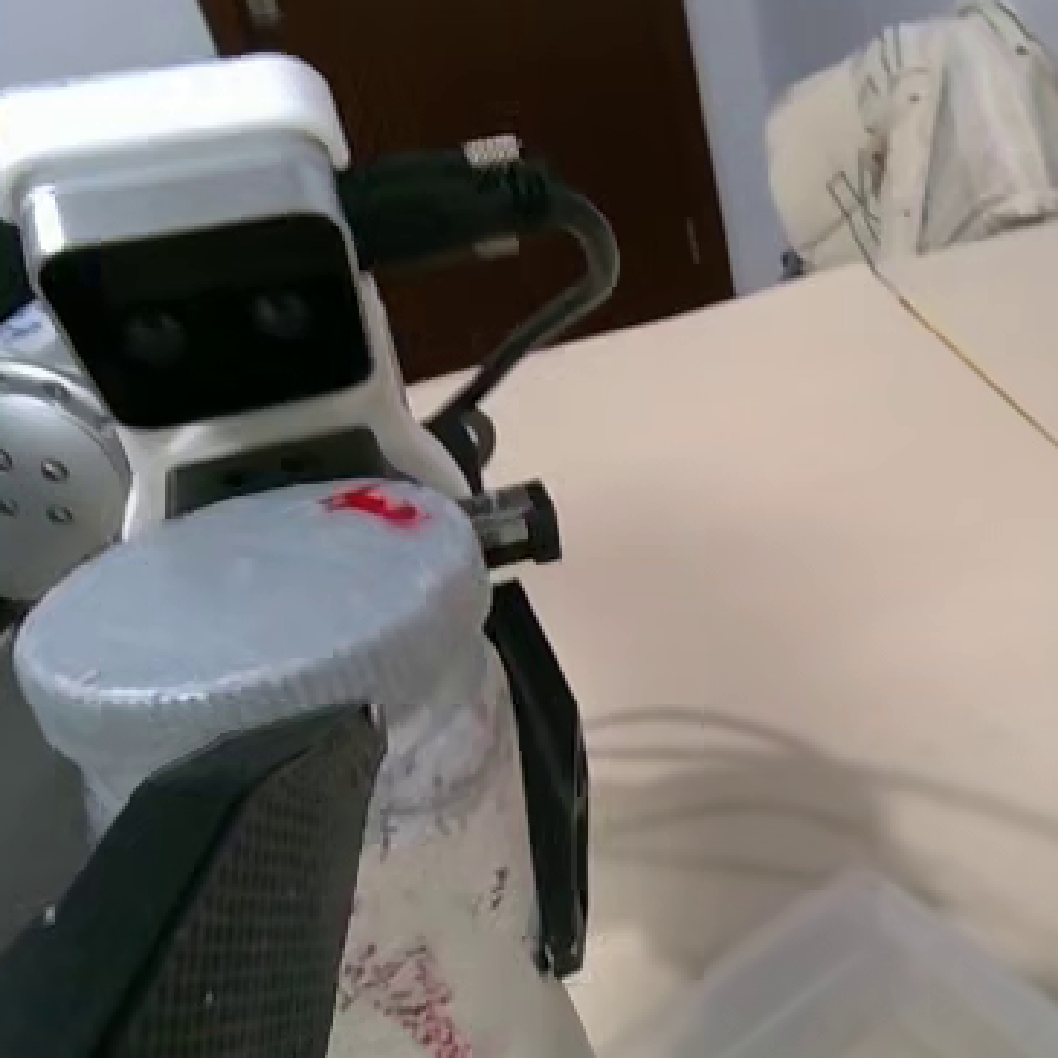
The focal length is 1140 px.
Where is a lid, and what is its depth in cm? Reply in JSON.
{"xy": [271, 607], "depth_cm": 12.5}
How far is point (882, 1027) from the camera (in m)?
0.28
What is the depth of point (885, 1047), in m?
0.27
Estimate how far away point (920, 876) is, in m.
0.31
